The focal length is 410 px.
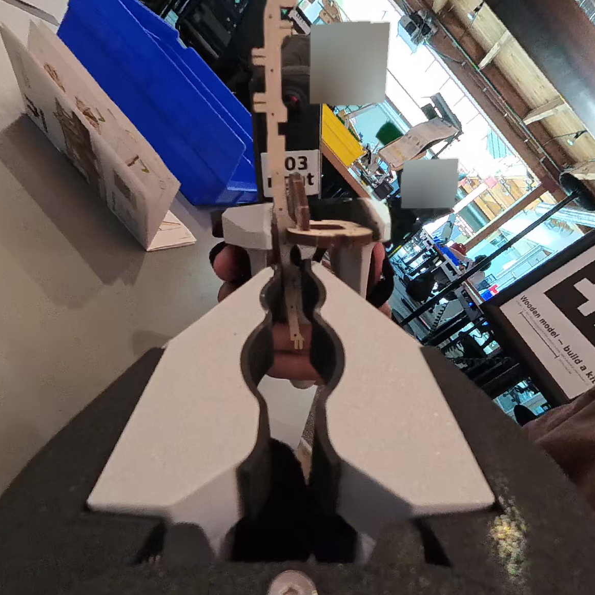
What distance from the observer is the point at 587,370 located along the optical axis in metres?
0.556

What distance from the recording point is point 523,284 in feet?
2.276

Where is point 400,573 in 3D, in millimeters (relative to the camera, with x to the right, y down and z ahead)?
(13, 35, 51)

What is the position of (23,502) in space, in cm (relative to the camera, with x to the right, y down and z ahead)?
(-4.2, 3.2, 6.3)

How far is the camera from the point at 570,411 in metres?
0.339

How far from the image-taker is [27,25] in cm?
50.9

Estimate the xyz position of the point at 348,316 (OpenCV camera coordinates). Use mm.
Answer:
(13, 5, 108)

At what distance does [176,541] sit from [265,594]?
1.6 cm

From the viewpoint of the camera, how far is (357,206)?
0.531 feet

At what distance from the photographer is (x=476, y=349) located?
3.688 m

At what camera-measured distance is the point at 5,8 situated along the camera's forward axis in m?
0.496

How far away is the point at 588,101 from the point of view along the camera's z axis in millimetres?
3714

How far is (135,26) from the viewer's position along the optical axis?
0.479 metres
